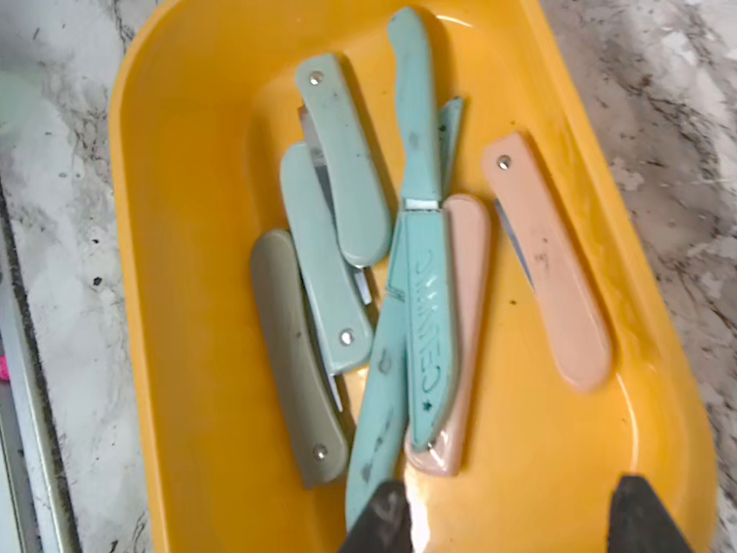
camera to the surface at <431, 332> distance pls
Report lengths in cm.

Roughly 22.7 centimeters.

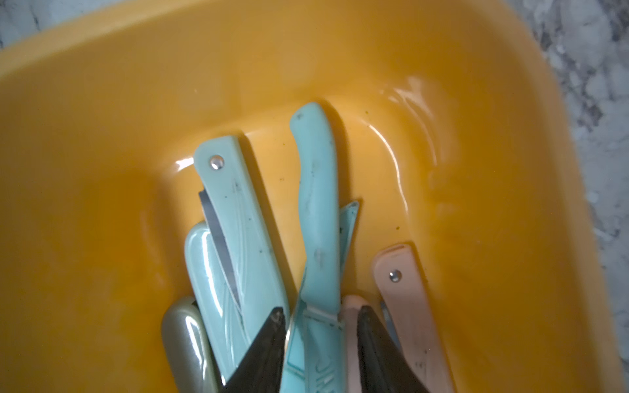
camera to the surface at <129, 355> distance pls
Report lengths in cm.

Roughly 9.8 centimeters.

